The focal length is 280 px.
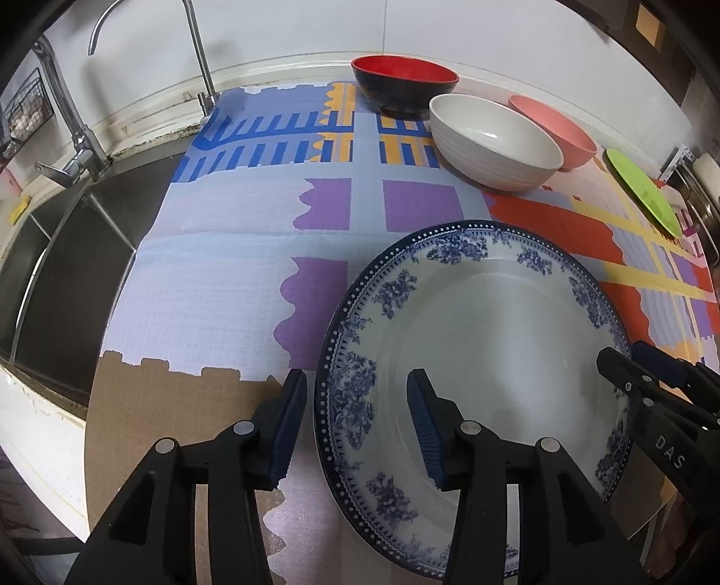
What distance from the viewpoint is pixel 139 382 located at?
13.1 centimetres

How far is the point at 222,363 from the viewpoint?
0.454 feet

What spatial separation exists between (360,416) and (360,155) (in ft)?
0.691

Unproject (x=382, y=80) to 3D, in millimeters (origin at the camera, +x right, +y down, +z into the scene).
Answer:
(25, -215, 198)

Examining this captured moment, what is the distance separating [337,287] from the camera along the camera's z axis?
159 mm

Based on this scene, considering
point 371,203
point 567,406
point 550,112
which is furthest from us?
point 550,112

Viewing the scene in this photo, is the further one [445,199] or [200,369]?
[445,199]

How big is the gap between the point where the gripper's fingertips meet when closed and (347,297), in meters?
0.040

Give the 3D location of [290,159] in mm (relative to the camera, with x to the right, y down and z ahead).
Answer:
(-59, -131, 218)

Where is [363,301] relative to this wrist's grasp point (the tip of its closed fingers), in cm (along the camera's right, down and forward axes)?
(0.4, -3.7, 0.8)

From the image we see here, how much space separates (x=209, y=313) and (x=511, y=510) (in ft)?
0.672

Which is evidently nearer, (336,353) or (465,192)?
(336,353)

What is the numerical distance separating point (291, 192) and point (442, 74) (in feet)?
0.784

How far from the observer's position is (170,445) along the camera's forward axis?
6.1 cm

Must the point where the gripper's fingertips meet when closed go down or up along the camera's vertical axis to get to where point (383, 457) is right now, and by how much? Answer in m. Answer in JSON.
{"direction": "down", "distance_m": 0.033}

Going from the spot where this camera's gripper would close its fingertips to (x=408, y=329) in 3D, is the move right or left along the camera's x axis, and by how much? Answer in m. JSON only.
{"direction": "right", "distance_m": 0.027}

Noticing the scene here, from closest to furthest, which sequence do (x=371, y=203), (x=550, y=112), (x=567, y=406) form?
1. (x=567, y=406)
2. (x=371, y=203)
3. (x=550, y=112)

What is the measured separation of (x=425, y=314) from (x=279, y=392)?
87 mm

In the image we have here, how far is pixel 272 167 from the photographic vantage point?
0.214m

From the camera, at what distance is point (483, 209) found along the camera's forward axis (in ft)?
0.640

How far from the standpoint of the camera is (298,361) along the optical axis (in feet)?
0.458

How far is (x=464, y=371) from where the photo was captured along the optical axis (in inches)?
5.34

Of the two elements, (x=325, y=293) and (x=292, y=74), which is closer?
(x=325, y=293)

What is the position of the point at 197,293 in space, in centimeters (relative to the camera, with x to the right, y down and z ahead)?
(-10.4, -0.8, 15.8)

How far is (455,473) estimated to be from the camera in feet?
0.205

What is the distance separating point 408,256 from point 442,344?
52 mm

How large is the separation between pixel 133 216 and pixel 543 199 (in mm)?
421
